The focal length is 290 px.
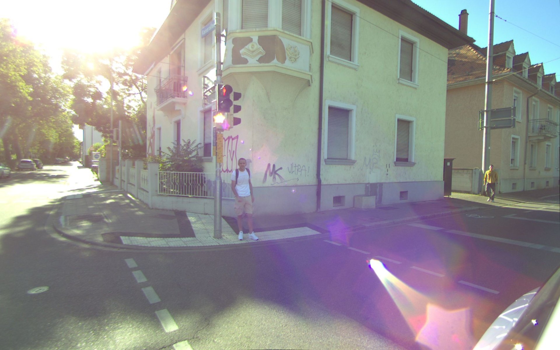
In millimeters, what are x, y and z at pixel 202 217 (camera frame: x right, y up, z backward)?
(-2029, -1199, -7928)

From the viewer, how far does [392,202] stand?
11.7 metres

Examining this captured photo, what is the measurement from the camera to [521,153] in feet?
67.5

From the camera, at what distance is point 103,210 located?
28.7 feet

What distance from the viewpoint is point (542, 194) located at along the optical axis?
17.7 m

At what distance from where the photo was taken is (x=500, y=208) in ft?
38.7

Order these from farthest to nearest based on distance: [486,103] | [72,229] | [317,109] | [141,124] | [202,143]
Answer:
1. [141,124]
2. [486,103]
3. [202,143]
4. [317,109]
5. [72,229]

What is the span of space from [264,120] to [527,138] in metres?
22.7

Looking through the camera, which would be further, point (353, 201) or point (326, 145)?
point (353, 201)

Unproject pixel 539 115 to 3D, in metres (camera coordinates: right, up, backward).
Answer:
(20.85, 4.32, -22.94)

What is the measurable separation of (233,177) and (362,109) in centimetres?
646

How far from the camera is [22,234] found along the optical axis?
615 centimetres

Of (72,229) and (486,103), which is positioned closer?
(72,229)

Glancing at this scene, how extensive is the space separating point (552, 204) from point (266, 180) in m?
14.3

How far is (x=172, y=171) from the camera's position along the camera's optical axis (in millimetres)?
9436

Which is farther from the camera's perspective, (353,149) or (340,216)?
(353,149)

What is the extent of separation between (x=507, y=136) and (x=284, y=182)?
1821cm

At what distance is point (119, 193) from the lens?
1301 cm

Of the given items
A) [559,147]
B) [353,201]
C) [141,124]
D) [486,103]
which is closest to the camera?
[353,201]

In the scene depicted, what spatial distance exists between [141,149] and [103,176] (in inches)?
174

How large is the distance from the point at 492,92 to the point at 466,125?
447 centimetres

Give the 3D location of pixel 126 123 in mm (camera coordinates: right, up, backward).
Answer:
(-12111, 3734, -23445)

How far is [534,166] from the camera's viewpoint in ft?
72.3
